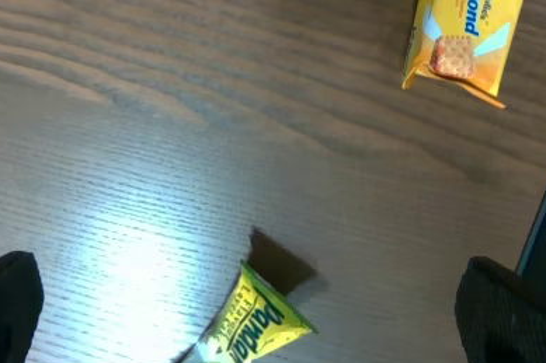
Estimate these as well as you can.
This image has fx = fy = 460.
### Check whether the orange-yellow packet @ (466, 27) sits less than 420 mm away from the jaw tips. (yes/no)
Yes

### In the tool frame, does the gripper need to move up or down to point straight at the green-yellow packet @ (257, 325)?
down

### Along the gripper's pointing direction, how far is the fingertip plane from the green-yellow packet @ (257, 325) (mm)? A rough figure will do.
103

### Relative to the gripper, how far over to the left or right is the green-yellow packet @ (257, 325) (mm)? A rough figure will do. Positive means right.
7

